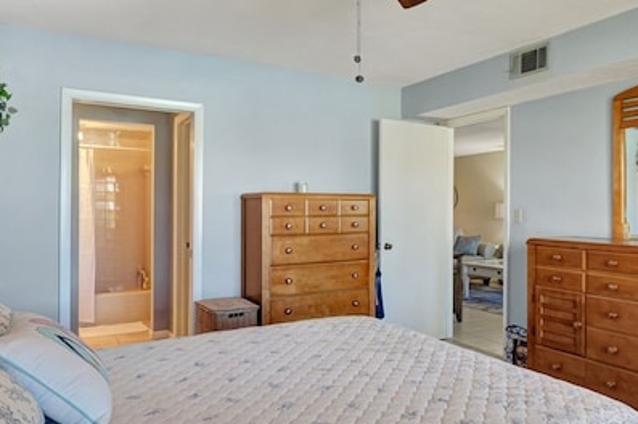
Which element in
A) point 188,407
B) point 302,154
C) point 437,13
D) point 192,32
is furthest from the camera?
point 302,154

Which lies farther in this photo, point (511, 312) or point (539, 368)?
point (511, 312)

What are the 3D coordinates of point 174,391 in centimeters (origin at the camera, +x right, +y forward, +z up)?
(-45, 167, -57)

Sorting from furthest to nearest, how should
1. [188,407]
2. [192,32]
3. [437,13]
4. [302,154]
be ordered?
[302,154], [192,32], [437,13], [188,407]

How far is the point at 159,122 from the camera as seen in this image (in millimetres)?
5102

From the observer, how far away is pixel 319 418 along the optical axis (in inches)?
55.6

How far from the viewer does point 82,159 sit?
18.6 ft

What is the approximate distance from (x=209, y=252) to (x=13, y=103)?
5.26ft

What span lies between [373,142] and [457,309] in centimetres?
217

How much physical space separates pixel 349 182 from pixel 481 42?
1728 millimetres

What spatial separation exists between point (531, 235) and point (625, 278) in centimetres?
119

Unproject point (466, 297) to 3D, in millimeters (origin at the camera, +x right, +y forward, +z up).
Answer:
(2139, 7114, -1235)

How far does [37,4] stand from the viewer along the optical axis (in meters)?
3.05

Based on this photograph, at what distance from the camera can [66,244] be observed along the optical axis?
3629mm

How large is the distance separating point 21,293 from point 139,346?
1.72 metres

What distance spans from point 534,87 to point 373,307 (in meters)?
2.09

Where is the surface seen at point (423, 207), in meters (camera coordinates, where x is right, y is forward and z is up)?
(1.00, 4.72, 0.04)

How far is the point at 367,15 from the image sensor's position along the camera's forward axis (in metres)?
3.01

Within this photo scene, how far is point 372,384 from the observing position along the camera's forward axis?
1662 mm

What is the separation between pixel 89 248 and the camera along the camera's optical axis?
18.9 ft

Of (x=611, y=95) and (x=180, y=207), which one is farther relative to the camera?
(x=180, y=207)

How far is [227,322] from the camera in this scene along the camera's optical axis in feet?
11.7

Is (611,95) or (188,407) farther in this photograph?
(611,95)
